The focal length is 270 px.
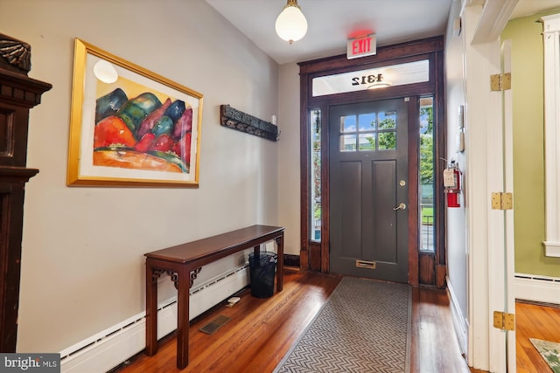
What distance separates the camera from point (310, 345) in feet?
6.59

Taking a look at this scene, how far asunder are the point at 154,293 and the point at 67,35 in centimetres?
166

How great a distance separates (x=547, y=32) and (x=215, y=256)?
3791mm

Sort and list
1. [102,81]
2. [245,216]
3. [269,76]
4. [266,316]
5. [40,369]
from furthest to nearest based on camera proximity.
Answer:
[269,76] > [245,216] > [266,316] > [102,81] > [40,369]

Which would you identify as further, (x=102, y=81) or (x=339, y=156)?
(x=339, y=156)

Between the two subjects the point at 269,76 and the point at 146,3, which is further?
the point at 269,76

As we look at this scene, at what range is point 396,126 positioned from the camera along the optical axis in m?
3.31

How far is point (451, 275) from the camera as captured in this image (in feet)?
8.95

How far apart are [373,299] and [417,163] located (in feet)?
5.36

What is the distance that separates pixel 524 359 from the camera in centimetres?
185

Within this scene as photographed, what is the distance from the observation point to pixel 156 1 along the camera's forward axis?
2020 mm

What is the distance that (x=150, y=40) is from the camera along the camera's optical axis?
1.99 m

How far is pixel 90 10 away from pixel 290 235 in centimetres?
311

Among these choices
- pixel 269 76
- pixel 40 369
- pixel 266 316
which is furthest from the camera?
pixel 269 76

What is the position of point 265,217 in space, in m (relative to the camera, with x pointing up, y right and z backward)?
(-0.40, -0.19, -3.58)

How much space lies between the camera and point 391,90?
334 cm

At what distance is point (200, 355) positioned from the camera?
6.14ft

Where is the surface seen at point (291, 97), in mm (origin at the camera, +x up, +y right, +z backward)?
(1265, 167, -3869)

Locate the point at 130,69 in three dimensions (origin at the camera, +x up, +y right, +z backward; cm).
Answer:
(79, -100, -183)

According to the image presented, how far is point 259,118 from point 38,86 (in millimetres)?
2743

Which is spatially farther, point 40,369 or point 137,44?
point 137,44

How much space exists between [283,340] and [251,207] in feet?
5.06

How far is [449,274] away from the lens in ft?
9.64
